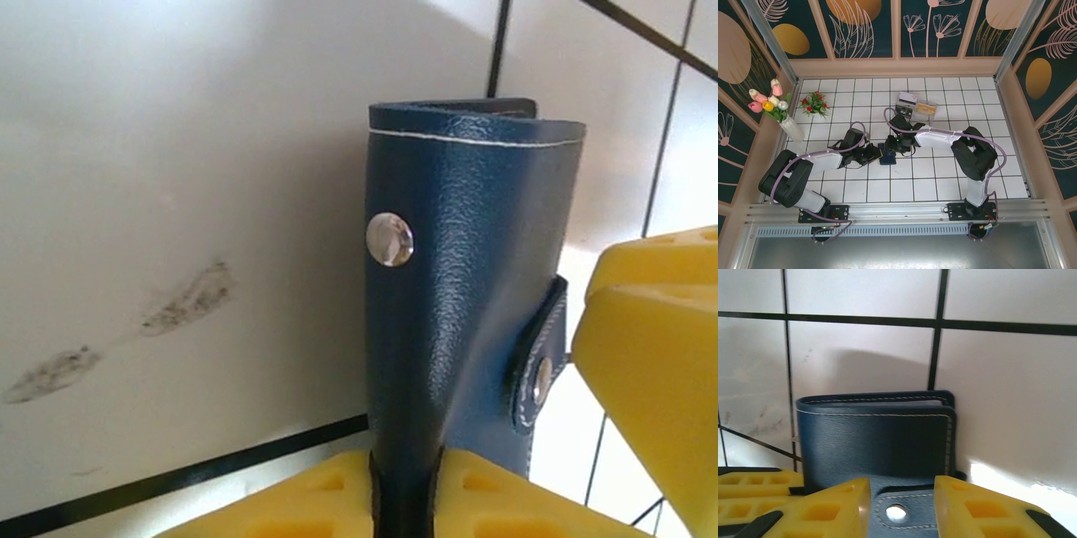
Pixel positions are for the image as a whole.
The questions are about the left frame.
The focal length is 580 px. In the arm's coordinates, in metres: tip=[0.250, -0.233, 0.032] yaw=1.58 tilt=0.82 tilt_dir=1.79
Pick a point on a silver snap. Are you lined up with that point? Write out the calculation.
Silver snap: pixel (390, 239)
Where the gripper would land if lowered vertically: (310, 423)
Offset right in the picture ~ -0.010 m (measured parallel to the ground, though from here the point appears right of the landing spot)
Offset up in the picture ~ 0.043 m
Picture right, in the arm's axes = (cos(yaw), sin(yaw)) = (cos(1.58), sin(1.58)) = (-0.009, 1.000)
Picture up, in the arm's axes = (-sin(yaw), cos(yaw)) = (-1.000, -0.009)
Move = offset right * picture right + offset up * picture up = -0.010 * (-0.009, 1.000) + 0.043 * (-1.000, -0.009) = (-0.043, -0.010) m
Target = tip + move = (0.250, -0.233) + (-0.043, -0.010) = (0.207, -0.243) m
Distance to move = sqrt((-0.043)**2 + (-0.010)**2) = 0.044 m
Lined up (within 0.02 m)? 0.044 >= 0.02, so no
